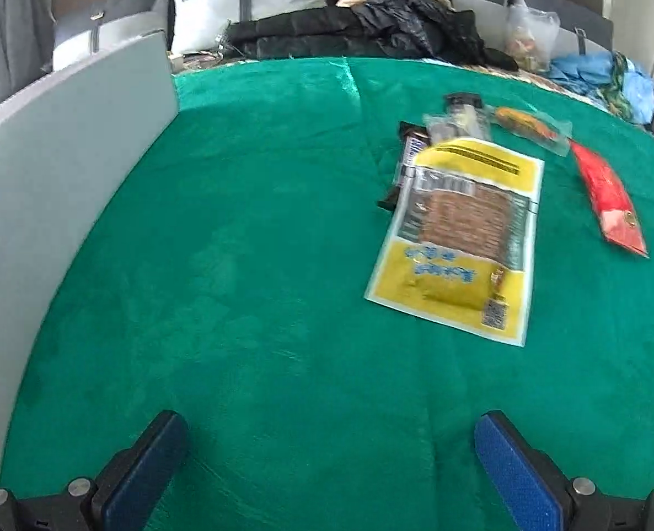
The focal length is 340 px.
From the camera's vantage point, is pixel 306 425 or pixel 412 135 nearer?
pixel 306 425

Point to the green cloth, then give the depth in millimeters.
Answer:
(269,278), 151 millimeters

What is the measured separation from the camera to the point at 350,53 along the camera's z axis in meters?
0.753

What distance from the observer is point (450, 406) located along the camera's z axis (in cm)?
10.8

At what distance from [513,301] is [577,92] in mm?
1235

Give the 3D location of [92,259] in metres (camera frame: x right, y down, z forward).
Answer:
(-0.138, -0.009, 0.167)

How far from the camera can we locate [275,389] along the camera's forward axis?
115 millimetres

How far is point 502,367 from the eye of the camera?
0.118 meters

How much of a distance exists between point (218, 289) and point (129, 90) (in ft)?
0.717

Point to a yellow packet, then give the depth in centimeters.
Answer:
(457,234), 14.4 centimeters

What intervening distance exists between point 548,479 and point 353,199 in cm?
16.5

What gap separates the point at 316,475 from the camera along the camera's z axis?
9.3 centimetres

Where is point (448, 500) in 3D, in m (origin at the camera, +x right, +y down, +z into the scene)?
(0.040, 0.074, 0.085)

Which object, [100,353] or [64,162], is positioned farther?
[64,162]

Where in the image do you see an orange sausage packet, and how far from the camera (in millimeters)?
(529, 124), 272 millimeters

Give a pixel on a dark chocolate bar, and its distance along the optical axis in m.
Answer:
(405, 168), 0.175 m

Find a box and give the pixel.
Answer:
(21, 201)

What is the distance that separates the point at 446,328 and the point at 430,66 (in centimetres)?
47.3

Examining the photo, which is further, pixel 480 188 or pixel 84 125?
pixel 84 125

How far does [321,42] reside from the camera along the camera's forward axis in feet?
2.487

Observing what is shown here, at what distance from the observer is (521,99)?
37.3 centimetres

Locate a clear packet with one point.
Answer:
(460, 116)

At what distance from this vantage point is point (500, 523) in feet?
0.252
